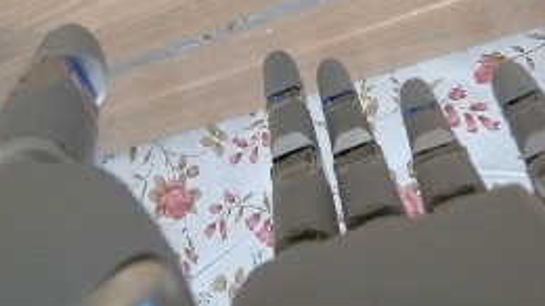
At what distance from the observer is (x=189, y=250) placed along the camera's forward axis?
0.689 metres

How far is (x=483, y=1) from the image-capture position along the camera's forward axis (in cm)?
41.8

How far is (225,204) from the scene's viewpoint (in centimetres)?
67.0

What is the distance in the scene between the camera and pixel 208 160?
686 mm

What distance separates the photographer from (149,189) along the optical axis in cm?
72.7

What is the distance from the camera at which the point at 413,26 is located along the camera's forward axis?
17.46 inches

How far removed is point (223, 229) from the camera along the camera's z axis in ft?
2.192

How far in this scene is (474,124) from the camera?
1.729 ft
